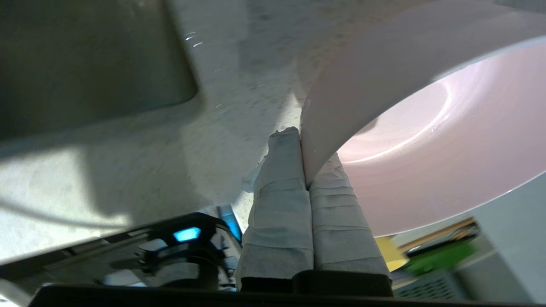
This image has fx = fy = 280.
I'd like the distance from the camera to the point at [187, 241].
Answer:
Roughly 0.37 metres.
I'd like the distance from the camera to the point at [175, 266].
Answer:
Roughly 0.35 metres.
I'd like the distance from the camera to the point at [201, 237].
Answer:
Roughly 0.37 metres.
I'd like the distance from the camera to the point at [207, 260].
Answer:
Roughly 0.36 metres.
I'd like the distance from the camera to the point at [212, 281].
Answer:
Roughly 0.35 metres.
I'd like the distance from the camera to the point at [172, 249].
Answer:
Roughly 0.36 metres.
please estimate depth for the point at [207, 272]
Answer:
Roughly 0.35 metres.
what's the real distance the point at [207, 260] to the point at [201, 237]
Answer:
Roughly 0.03 metres.
